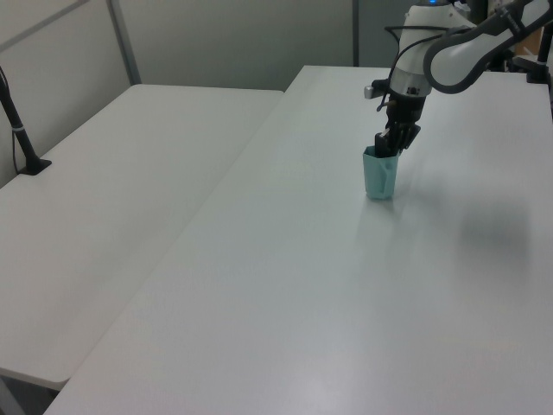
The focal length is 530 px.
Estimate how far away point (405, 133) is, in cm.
116.9
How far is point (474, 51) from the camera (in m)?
0.91
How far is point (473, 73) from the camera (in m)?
0.93
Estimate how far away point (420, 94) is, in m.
1.08
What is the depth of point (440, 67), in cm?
93.7
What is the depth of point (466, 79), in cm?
93.4
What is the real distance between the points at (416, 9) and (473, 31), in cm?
14.7
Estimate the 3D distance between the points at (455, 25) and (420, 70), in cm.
10.3
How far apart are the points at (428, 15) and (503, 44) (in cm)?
16.8
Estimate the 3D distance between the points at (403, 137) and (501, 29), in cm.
33.9
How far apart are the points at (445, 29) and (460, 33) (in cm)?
4.2
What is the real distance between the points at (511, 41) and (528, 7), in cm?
5.7
